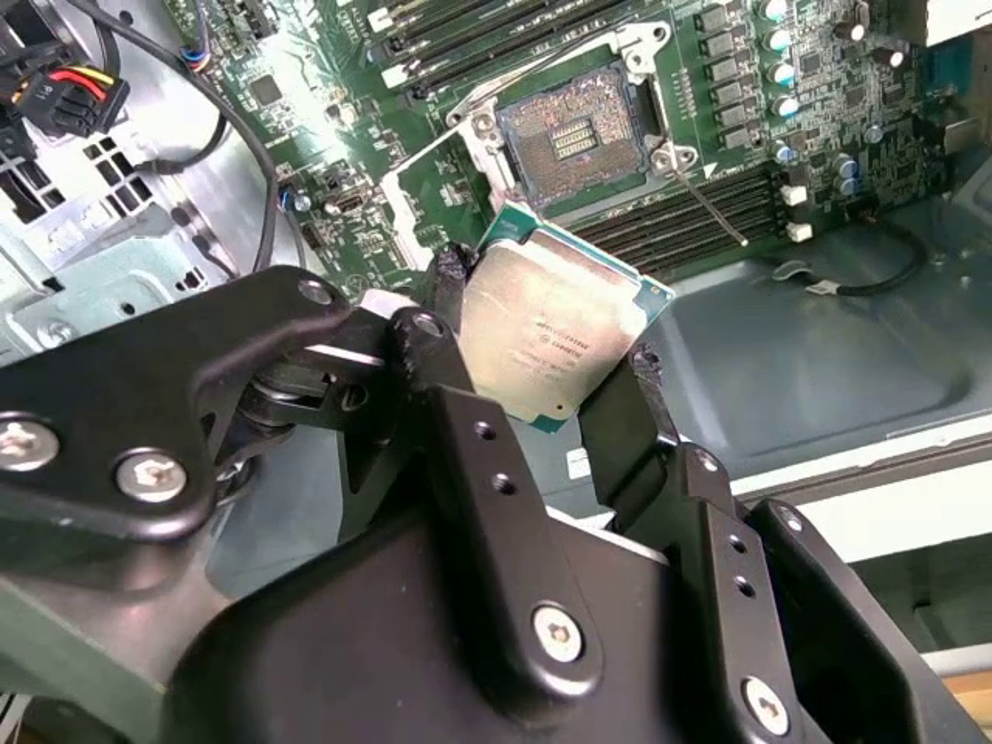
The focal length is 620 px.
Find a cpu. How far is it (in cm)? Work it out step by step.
Pixel: (551, 332)
Endpoints: (466, 280), (615, 366)
Size in pixels = sqrt((615 - 466)^2 + (366 - 280)^2) = 172 px
True size: about 4.2 cm
Distance from the camera = focal length * true size / size in pixels = 620 * 4.2 / 172 = 15.1 cm
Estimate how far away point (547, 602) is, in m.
0.065
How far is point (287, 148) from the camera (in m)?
0.289
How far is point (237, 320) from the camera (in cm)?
8.9
